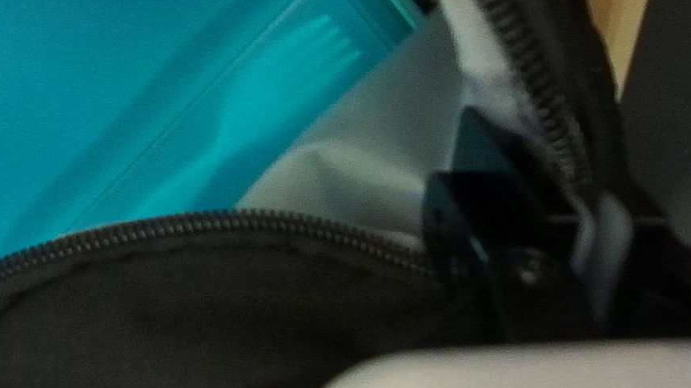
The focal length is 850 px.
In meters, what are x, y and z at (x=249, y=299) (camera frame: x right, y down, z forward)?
(-0.018, 0.020, 0.159)

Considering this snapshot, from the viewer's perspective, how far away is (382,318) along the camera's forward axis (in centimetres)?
16.0

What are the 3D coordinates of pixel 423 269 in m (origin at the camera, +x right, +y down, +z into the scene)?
(0.013, 0.014, 0.159)

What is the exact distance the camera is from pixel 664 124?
26.57 inches

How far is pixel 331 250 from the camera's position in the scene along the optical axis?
15.8 centimetres

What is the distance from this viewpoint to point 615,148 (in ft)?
0.461

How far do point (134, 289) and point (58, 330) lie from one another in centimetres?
1.8

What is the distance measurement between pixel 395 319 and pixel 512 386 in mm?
79

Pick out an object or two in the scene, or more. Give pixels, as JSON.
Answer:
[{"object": "lunch box", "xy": [41, 43]}]

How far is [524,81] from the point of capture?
0.145 m

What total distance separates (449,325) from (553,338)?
0.045 feet

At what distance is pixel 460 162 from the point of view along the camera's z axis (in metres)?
0.164

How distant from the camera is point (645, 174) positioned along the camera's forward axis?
697 millimetres

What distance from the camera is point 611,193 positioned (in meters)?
0.134
